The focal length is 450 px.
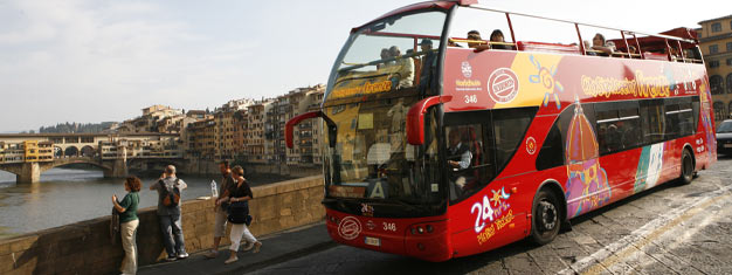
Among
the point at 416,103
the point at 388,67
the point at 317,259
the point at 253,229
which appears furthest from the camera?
the point at 253,229

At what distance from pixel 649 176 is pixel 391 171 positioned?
20.9 ft

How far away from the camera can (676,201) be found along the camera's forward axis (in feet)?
28.2

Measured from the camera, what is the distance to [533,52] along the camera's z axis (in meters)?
6.57

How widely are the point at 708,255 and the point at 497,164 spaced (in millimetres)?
2688

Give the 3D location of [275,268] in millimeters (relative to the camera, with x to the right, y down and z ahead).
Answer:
(-1301, 1880, 6496)

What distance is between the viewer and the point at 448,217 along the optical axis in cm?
488

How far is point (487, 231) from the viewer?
540cm

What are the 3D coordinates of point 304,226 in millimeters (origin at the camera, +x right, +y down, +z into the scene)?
(-1268, 1835, 9344)

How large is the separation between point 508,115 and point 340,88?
219 cm

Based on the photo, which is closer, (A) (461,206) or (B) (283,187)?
(A) (461,206)

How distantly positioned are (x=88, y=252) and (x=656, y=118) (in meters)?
10.2

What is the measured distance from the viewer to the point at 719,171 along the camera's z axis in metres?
12.6

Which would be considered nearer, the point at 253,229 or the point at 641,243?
the point at 641,243

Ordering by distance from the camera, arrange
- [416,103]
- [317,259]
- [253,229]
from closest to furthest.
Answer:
[416,103], [317,259], [253,229]

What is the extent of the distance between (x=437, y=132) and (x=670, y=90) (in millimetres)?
7627

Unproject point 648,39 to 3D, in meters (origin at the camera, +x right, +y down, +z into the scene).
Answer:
(6.64, -2.31, 10.64)

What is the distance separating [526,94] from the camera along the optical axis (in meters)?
6.20

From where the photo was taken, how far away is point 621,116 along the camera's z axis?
26.3ft

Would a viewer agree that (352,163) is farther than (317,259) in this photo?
No

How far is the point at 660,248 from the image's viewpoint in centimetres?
576

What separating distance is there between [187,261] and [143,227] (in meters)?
0.87

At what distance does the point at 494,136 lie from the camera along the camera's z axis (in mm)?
5617
